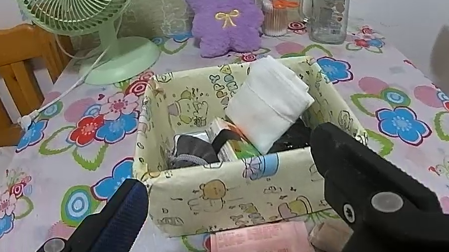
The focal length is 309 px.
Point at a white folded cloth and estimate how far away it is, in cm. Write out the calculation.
Position in the image: (269, 105)
Edges: (243, 81), (291, 125)
Size in the image = √((291 − 243)² + (125 − 81)²) = 65 px
Actual size ≈ 7.0 cm
Depth = focal length × actual size ÷ size in the image = 309 × 7.0 ÷ 65 = 33.3 cm
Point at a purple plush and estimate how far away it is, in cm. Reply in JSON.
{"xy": [225, 4], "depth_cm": 55.3}
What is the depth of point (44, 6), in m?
0.38
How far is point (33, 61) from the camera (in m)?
0.62
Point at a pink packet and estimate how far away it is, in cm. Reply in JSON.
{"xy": [258, 242], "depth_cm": 26.3}
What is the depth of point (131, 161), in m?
0.36
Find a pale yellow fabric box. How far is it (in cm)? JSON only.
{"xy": [240, 189], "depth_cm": 24.0}
